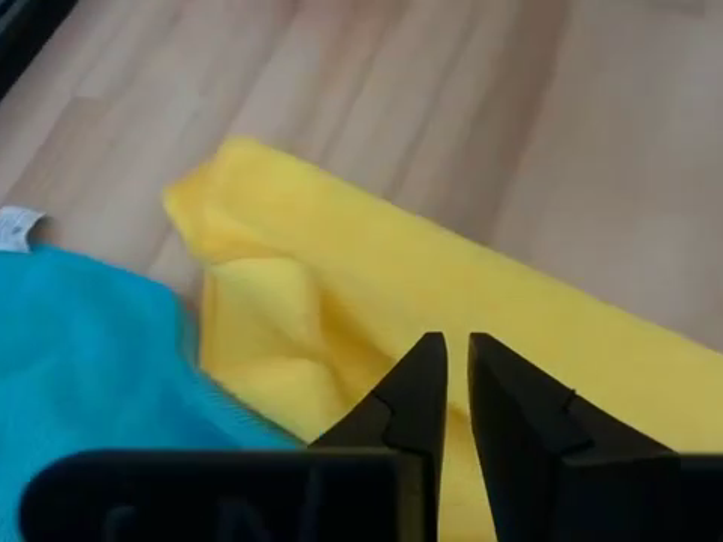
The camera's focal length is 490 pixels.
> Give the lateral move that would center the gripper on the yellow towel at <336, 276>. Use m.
0.041 metres to the left
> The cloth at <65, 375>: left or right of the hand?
left
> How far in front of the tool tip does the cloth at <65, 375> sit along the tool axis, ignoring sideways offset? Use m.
0.060 metres
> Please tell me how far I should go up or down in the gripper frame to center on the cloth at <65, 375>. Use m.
0.041 metres down
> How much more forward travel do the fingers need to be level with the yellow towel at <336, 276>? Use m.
0.072 metres
